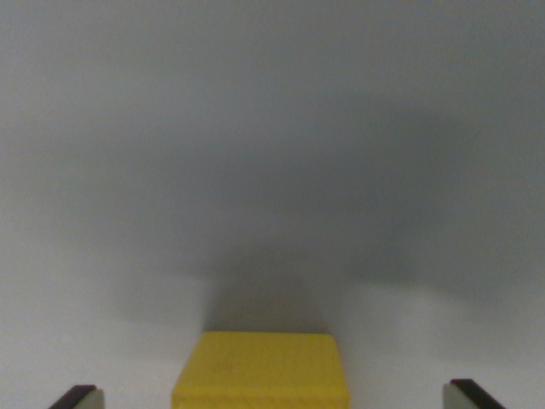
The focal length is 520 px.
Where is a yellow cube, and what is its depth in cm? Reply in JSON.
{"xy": [235, 370], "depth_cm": 13.6}
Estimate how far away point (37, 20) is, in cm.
15.9
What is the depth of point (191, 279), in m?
0.166
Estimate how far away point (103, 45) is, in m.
0.159
